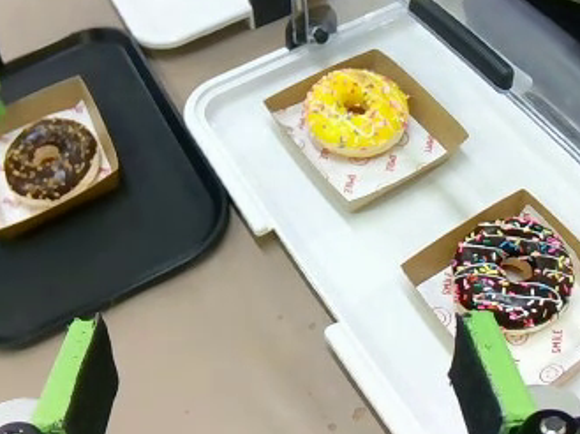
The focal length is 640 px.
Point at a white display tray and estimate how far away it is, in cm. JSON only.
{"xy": [386, 336], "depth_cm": 45.9}
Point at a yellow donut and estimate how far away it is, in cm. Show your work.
Location: (355, 106)
Opposite edges: (305, 112), (408, 112)
Size in pixels = 408 - 305 = 103 px
True size ≈ 9.1 cm
Depth = focal length · true size / size in pixels = 640 · 9.1 / 103 = 56.5 cm
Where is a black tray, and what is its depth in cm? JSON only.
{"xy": [14, 290], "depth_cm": 52.5}
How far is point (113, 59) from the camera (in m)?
0.70
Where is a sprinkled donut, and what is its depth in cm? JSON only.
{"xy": [512, 265], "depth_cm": 45.7}
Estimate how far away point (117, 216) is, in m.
0.57
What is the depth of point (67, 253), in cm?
54.6
